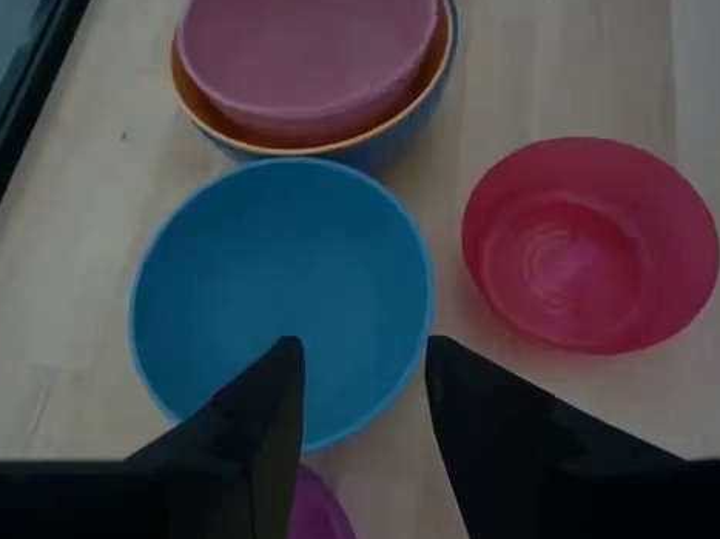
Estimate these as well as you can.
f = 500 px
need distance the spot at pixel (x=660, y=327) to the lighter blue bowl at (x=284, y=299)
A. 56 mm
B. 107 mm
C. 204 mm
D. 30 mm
C.
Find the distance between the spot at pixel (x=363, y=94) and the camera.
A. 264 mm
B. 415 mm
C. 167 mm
A.
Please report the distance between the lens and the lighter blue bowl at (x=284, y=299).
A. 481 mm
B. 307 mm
B.
